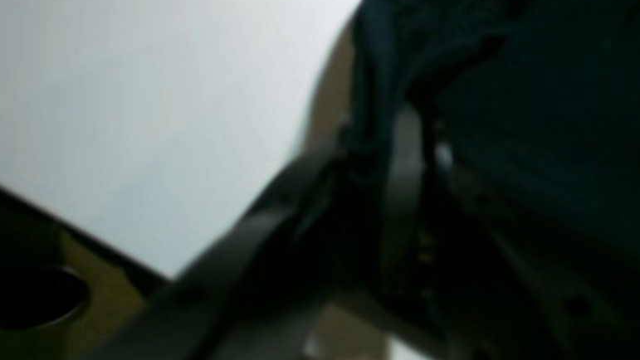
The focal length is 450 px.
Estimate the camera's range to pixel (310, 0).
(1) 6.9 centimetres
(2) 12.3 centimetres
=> (2)
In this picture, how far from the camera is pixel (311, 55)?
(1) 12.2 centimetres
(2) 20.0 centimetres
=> (1)
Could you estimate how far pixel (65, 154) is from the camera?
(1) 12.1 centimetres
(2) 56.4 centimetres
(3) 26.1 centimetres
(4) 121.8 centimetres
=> (1)
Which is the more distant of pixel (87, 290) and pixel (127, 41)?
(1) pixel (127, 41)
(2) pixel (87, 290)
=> (2)
